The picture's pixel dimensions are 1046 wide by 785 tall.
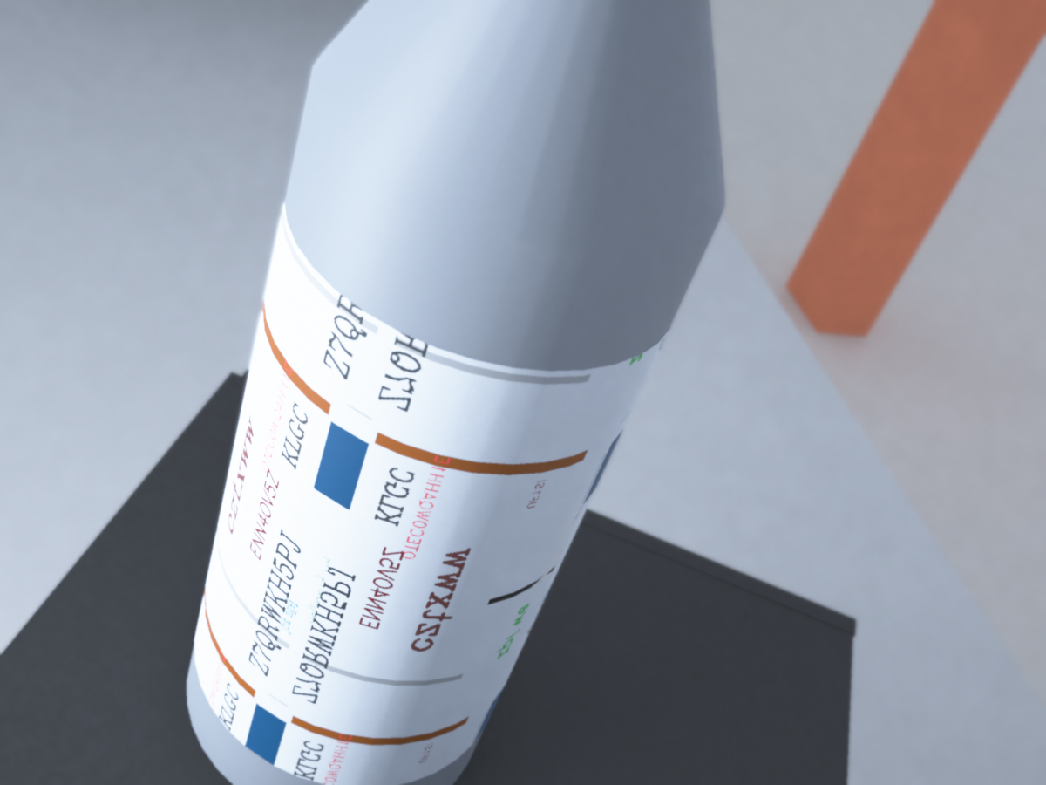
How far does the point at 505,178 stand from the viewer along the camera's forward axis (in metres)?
0.17

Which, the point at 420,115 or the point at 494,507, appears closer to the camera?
the point at 420,115

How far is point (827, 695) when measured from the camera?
33.1cm

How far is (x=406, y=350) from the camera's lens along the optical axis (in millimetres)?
182

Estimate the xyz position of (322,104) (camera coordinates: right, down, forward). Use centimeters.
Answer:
(-3.0, -4.2, 17.9)

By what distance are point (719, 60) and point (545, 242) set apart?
339.5cm

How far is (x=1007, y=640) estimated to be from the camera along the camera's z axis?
6.122 ft

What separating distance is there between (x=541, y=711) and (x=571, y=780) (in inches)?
0.76

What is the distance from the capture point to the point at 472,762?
0.28 metres

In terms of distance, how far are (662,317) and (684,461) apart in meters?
0.74

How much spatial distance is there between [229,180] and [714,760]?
2.738 feet

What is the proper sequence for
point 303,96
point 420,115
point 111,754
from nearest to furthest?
point 420,115 → point 111,754 → point 303,96

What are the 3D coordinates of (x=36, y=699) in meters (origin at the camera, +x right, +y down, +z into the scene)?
(-0.105, 0.066, 0.262)

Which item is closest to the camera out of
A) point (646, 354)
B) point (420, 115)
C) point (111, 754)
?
point (420, 115)

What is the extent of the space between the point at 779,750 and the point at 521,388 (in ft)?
0.56

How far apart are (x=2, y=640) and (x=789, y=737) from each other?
0.47 meters

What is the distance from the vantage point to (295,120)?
3.756ft

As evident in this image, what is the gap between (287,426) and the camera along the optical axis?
204 millimetres

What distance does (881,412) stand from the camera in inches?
88.73

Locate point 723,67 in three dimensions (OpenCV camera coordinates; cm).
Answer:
(55.2, -89.6, 336.3)

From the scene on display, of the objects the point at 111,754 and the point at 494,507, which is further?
the point at 111,754

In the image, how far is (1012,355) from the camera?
2.58 m

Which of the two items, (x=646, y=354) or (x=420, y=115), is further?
(x=646, y=354)
